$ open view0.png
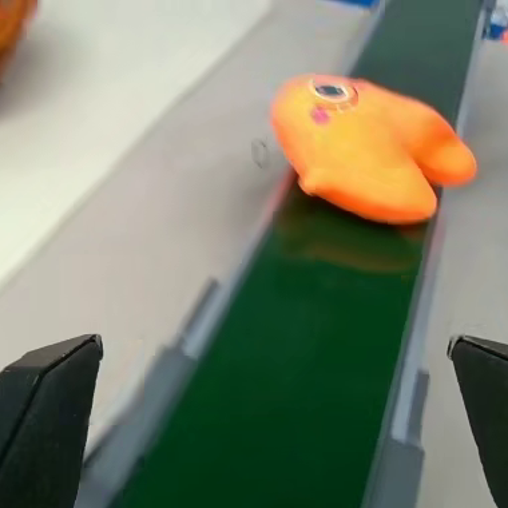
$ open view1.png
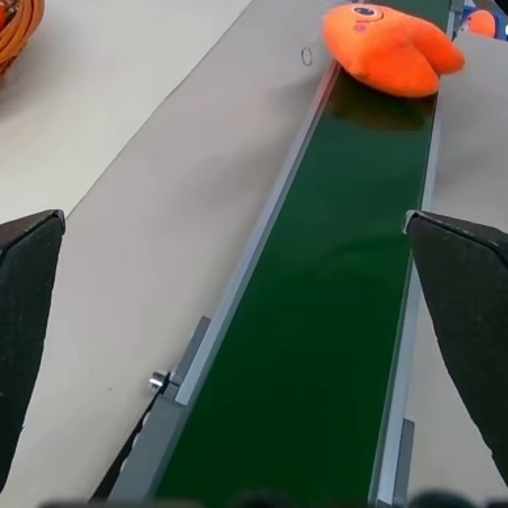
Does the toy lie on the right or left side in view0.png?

right

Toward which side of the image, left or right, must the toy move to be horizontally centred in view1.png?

left

